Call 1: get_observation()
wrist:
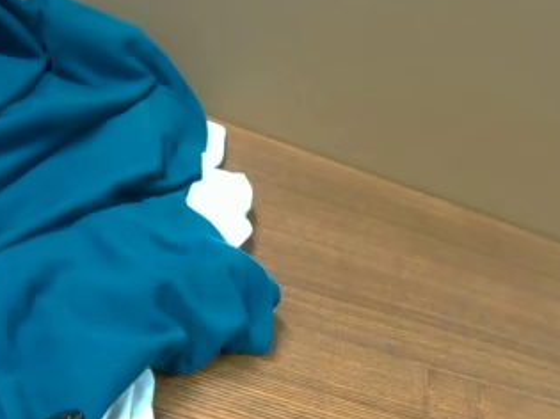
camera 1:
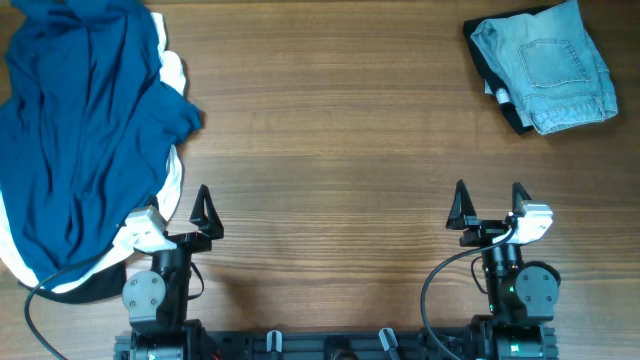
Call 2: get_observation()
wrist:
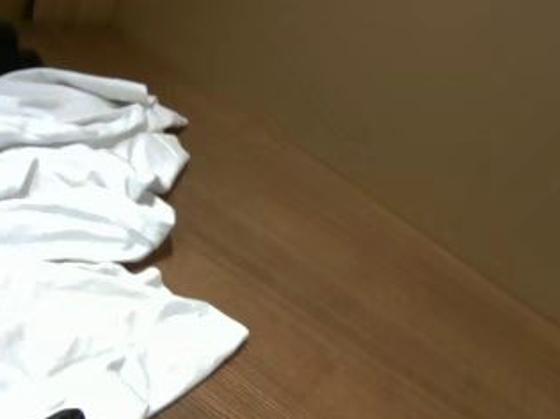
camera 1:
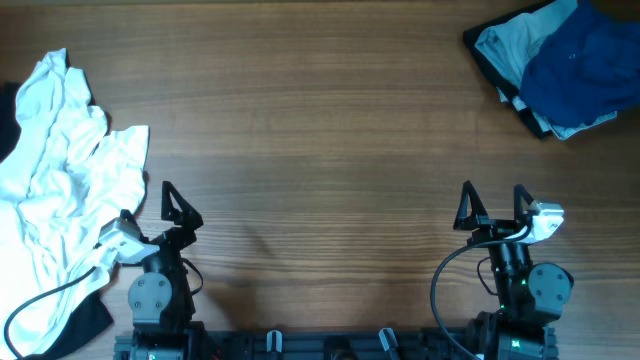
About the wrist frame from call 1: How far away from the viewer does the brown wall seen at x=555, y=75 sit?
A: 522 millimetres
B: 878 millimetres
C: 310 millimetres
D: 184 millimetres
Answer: A
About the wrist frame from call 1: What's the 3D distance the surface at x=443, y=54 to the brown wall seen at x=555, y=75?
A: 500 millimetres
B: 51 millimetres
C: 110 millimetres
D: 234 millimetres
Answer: C
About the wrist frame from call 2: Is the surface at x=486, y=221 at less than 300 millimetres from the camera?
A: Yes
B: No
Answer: B
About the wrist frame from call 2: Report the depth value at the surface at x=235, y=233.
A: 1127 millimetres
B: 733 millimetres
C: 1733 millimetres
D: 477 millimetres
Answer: D
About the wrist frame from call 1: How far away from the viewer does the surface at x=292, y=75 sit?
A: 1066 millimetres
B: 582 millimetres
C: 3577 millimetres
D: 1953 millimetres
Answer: B
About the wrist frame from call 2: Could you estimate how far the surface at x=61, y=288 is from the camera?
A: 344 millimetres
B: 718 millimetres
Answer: A
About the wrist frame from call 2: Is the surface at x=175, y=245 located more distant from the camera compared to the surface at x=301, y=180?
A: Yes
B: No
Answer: B
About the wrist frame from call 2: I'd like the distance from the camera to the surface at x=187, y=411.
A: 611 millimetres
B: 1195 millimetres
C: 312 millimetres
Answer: C
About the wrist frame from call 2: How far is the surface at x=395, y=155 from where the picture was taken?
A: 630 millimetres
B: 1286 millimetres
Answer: A
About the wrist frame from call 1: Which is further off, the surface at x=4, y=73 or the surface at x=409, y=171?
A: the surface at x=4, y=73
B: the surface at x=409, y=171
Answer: B
